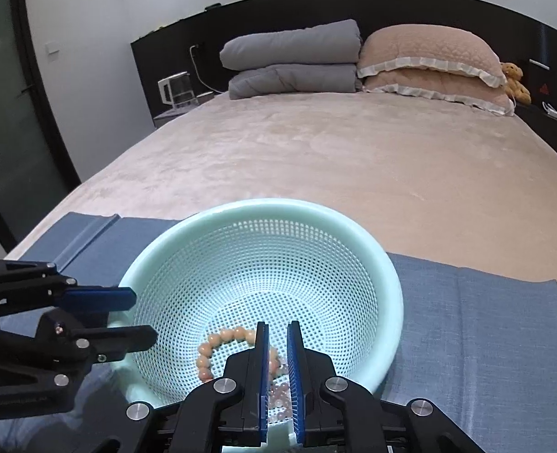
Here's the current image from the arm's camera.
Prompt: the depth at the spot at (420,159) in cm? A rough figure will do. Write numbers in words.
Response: Forty-seven centimetres

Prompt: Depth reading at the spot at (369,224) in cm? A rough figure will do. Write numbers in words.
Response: Thirty-three centimetres

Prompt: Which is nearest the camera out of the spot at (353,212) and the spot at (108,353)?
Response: The spot at (108,353)

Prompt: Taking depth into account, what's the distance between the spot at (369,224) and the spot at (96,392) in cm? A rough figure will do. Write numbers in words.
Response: Thirty-five centimetres

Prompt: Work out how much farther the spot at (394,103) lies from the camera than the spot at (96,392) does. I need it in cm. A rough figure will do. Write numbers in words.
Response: Sixty-six centimetres

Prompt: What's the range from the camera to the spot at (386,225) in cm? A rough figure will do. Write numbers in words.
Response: Thirty-two centimetres

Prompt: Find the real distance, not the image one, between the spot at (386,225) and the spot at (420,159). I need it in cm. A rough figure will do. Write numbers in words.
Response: Twenty-three centimetres

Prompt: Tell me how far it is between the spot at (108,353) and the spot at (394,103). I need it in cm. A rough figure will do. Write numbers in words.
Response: One hundred one centimetres

